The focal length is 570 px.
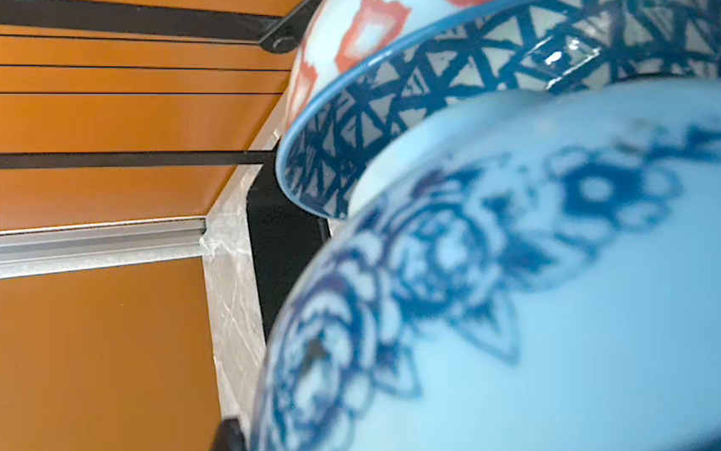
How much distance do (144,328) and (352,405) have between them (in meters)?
0.727

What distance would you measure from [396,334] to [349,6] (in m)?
0.073

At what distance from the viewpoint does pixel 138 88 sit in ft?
1.409

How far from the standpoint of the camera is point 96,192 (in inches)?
23.66

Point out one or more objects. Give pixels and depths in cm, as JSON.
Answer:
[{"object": "blue geometric bowl", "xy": [528, 51], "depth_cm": 18.1}]

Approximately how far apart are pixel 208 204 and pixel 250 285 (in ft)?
0.710

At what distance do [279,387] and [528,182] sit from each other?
40mm

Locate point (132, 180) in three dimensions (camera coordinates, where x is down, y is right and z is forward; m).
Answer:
(-0.046, -0.255, 0.599)

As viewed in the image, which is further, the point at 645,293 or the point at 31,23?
the point at 31,23

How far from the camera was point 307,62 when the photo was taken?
12.3cm

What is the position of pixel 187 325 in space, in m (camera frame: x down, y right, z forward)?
(0.121, -0.233, 0.756)

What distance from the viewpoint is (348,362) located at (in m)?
0.070

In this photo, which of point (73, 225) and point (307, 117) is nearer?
point (307, 117)

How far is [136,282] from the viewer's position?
74.0 cm

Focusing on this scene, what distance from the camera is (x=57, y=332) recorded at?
0.679 m

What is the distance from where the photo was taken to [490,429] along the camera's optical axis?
0.057 metres

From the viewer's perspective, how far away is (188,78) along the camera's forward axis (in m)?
0.438

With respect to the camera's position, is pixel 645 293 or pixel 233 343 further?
pixel 233 343
